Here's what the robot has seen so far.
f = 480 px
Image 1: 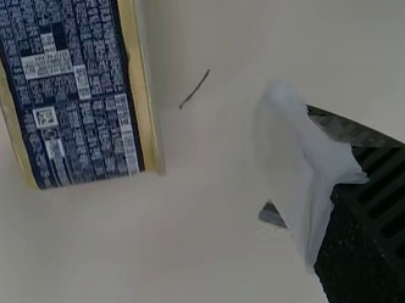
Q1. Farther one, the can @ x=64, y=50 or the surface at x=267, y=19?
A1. surface at x=267, y=19

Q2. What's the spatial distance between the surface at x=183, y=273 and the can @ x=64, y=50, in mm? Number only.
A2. 166

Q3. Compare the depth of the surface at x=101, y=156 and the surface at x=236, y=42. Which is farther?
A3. surface at x=236, y=42

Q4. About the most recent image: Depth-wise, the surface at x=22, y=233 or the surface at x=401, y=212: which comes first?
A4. surface at x=401, y=212

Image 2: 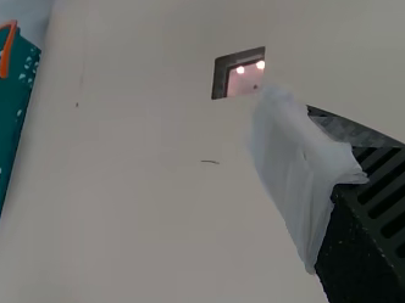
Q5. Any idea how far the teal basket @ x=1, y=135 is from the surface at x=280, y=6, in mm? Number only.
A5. 450

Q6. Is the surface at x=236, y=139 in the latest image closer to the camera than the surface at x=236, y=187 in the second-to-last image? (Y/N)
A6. N

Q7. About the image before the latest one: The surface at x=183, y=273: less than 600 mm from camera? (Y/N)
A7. Y

